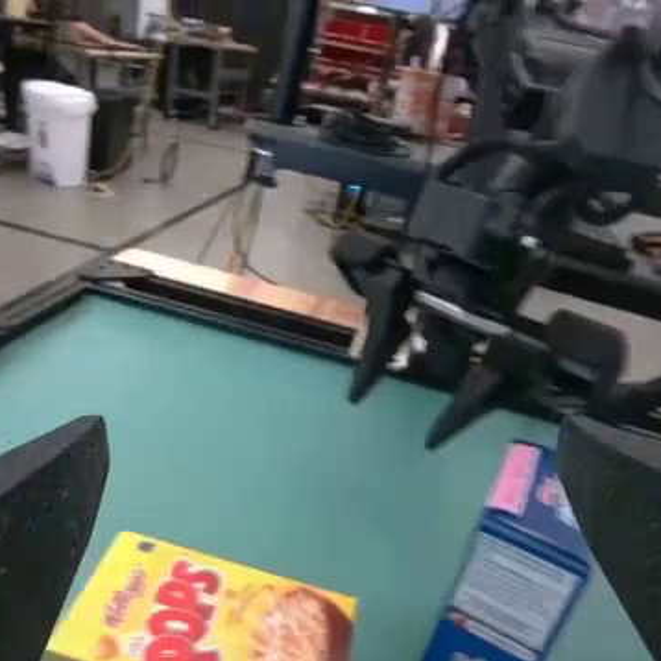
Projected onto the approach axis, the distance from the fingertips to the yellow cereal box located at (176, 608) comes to 0.110 m.
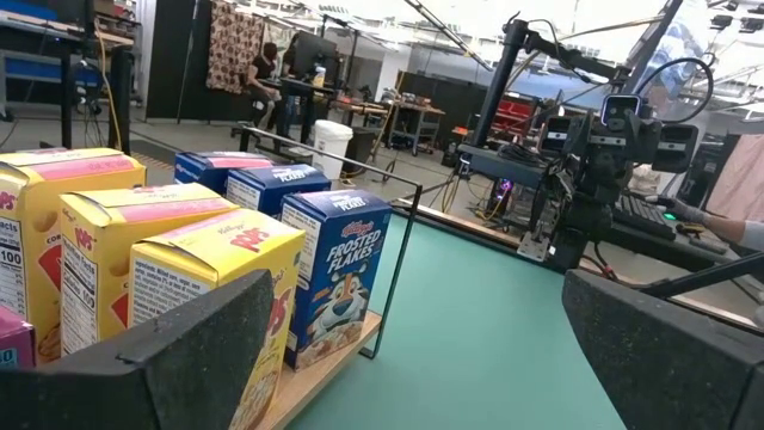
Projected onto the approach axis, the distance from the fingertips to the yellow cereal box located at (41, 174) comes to 0.089 m.
